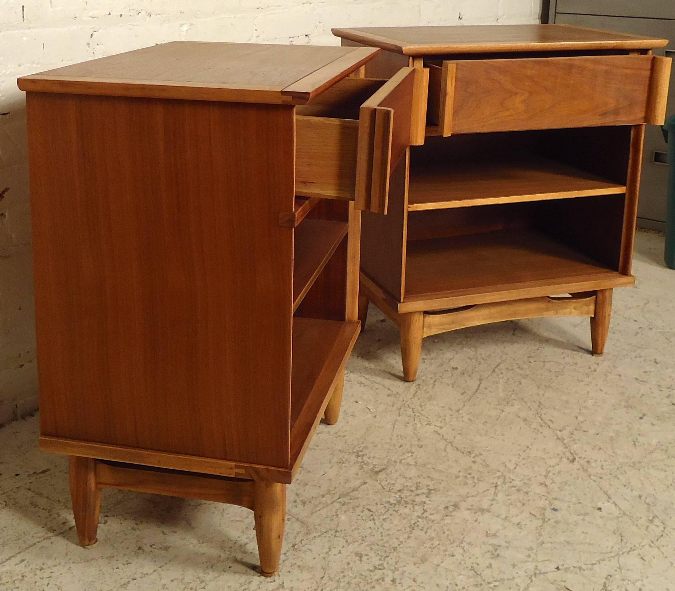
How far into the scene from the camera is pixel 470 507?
1.54m

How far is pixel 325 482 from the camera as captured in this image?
162cm

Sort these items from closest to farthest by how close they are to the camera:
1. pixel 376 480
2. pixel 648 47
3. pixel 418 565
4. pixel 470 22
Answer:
pixel 418 565
pixel 376 480
pixel 648 47
pixel 470 22

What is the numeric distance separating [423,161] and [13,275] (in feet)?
3.74

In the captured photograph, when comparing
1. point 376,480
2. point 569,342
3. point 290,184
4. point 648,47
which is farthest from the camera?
point 569,342

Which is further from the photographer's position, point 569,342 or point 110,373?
point 569,342

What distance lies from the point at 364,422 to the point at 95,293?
81 cm

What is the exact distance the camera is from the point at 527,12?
3.22 m

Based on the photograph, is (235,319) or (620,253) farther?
(620,253)

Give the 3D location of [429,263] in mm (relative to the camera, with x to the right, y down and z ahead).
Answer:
(252, -89, 2185)

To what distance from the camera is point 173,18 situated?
1.97 meters

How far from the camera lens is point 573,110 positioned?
189cm

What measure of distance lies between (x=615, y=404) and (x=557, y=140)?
83 cm

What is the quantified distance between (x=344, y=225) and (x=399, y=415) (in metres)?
0.48

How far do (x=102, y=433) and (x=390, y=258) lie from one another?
0.92 metres

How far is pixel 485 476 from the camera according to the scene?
1.64 meters

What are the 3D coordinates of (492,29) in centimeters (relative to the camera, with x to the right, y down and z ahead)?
(41, -71, 211)

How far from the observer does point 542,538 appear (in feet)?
4.76

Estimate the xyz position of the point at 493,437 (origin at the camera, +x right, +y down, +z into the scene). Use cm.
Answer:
(35, 32, 179)

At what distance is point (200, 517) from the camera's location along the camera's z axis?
1510 millimetres

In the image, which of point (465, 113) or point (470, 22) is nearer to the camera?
point (465, 113)

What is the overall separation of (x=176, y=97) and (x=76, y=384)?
1.64 feet

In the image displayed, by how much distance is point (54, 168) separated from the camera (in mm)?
1194
